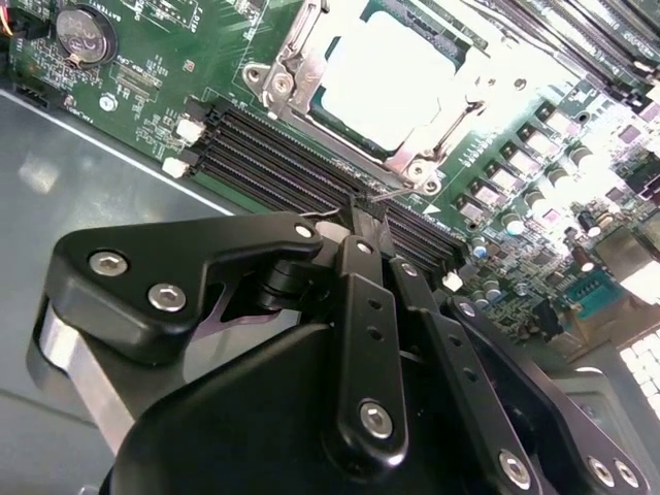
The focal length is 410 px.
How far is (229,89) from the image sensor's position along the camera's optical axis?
6.92 inches

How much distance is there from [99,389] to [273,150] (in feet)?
0.456

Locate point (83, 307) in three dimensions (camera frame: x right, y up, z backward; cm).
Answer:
(-4.1, -1.0, -6.8)

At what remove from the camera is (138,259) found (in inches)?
3.02

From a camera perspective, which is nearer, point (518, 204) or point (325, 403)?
point (325, 403)

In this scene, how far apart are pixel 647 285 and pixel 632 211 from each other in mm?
36

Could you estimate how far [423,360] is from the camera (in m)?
0.090

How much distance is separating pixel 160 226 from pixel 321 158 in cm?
11.3

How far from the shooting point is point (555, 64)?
0.517 feet

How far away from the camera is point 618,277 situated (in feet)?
0.608

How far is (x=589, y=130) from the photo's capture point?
0.564 feet

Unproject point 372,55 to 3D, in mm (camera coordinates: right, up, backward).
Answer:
(17, 73, -156)

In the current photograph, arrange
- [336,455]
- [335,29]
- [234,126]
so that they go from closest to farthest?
[336,455] → [335,29] → [234,126]

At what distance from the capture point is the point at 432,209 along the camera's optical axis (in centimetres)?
20.2

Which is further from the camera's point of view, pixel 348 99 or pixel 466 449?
pixel 348 99

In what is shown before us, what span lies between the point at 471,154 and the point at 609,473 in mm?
135

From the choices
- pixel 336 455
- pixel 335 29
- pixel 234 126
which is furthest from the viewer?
pixel 234 126

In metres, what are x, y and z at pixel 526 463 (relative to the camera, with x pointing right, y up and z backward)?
(0.033, -0.037, -0.068)

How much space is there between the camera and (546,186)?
0.618ft

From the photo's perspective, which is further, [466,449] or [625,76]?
[625,76]

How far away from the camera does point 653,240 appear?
0.609 feet

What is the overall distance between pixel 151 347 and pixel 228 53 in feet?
0.456
